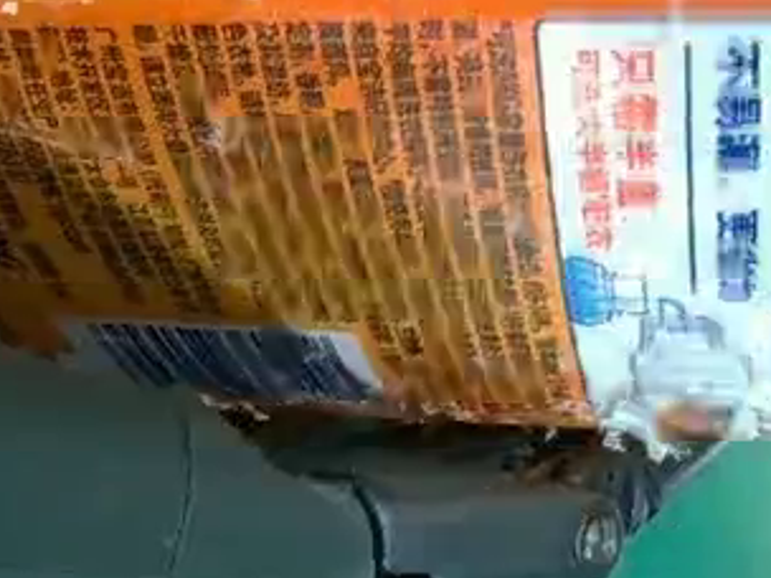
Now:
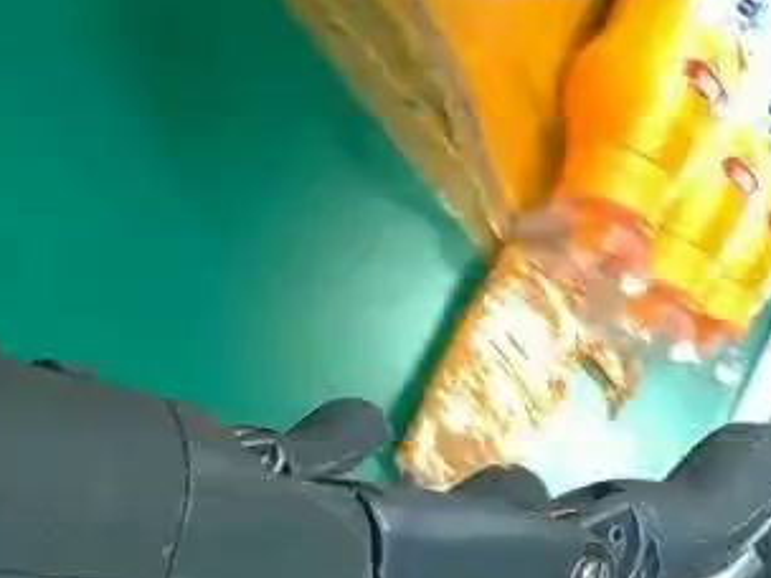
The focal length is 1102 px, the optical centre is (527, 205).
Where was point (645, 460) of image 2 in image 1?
out of view
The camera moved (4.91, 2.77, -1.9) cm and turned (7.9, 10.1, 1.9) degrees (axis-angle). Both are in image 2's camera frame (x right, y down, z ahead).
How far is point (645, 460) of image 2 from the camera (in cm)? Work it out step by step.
In image 1: out of view, so can't triangulate
Depth ≈ 75.8 cm
